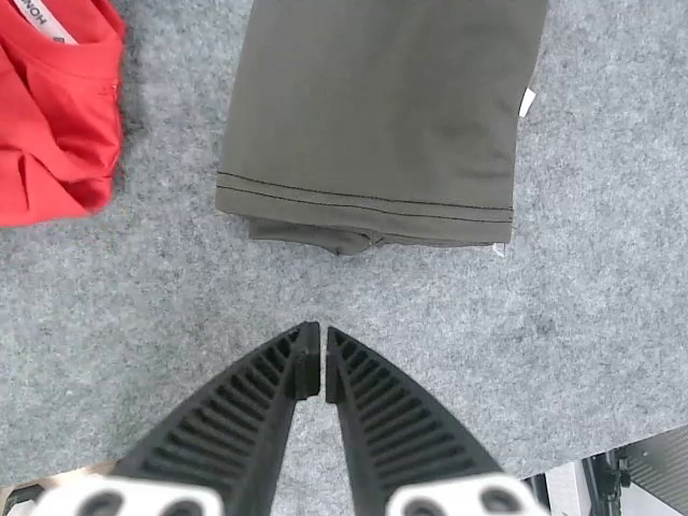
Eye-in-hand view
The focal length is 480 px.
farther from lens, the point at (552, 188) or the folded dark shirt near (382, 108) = The point at (552, 188).
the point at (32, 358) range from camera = 25.4 cm.
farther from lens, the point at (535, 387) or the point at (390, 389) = The point at (535, 387).
